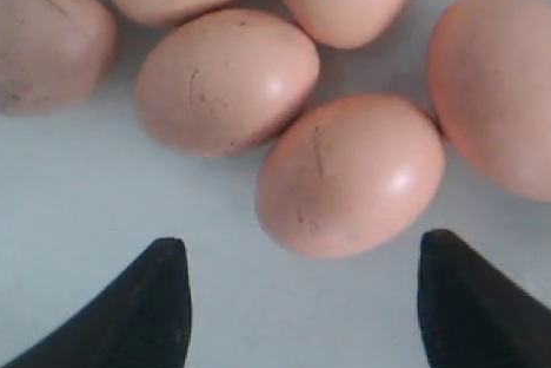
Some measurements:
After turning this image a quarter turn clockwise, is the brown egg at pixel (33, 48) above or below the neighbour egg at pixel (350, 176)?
Above.

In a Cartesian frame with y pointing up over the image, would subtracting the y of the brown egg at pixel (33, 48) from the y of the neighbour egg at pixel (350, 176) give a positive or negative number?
Negative.

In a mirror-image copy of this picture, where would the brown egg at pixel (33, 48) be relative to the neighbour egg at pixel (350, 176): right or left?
Right.

